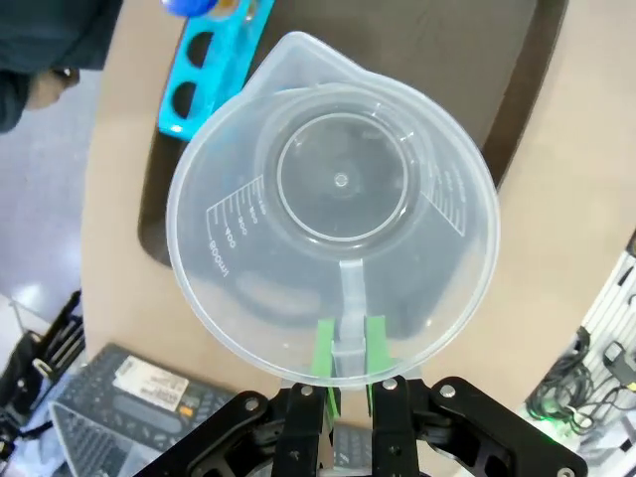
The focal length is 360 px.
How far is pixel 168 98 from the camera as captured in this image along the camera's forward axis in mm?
229

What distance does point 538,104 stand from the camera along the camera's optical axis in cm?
27.0

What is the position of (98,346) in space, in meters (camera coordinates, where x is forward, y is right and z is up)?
(0.411, -0.300, -0.138)

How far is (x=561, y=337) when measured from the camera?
14.56 inches

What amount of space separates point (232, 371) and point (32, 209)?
1580mm

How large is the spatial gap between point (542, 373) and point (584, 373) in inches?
10.64

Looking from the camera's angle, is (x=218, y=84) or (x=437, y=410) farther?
(x=218, y=84)

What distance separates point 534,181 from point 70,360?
1.237 meters

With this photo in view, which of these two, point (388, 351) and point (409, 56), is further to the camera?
point (409, 56)

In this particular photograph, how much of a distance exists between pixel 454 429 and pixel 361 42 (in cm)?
27.5

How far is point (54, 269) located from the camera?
4.702ft

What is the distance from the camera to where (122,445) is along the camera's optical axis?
0.501 metres

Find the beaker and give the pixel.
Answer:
(338,209)

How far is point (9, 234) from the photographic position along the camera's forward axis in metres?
1.374

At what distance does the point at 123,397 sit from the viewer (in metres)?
0.338

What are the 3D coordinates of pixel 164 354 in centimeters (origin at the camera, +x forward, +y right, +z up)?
(40.5, -19.3, -13.6)

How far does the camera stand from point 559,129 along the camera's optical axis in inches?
10.88

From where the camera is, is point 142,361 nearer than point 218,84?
No
